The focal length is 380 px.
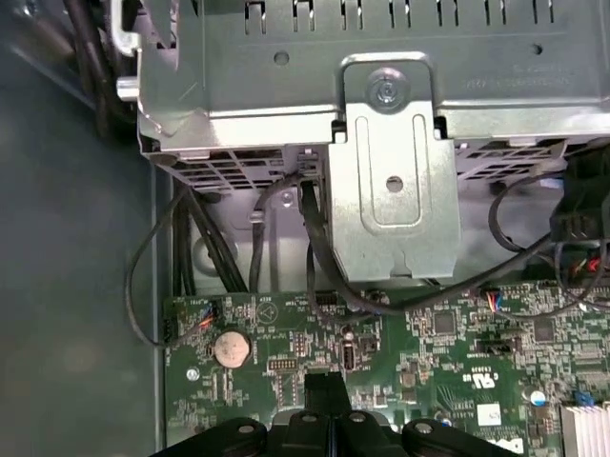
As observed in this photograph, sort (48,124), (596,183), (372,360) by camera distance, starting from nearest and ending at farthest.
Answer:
(48,124), (596,183), (372,360)

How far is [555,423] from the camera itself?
0.702ft

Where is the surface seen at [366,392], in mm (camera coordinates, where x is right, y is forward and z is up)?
(36, 216, -92)

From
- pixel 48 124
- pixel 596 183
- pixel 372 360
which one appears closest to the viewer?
pixel 48 124

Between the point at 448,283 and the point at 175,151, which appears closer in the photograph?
the point at 175,151

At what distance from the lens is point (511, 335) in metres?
0.218

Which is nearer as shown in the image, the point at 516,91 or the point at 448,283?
the point at 516,91

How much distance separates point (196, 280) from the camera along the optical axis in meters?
0.238

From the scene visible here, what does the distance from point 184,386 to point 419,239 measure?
0.160 metres

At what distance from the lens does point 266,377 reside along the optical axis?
0.710 ft

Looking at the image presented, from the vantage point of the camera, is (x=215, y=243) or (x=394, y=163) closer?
(x=394, y=163)

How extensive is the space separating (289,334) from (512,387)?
5.20 inches

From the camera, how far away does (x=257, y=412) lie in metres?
0.215

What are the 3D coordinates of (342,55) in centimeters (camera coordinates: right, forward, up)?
(1.5, 14.7, 6.9)

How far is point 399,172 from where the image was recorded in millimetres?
143

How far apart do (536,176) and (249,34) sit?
16.9 cm

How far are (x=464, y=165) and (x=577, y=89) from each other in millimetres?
57

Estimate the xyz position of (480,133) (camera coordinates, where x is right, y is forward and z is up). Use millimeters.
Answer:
(69, 146, 38)

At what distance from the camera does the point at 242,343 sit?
0.212 m

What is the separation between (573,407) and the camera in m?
0.209

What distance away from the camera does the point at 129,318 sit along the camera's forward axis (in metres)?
0.179

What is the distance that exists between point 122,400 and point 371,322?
0.134 metres
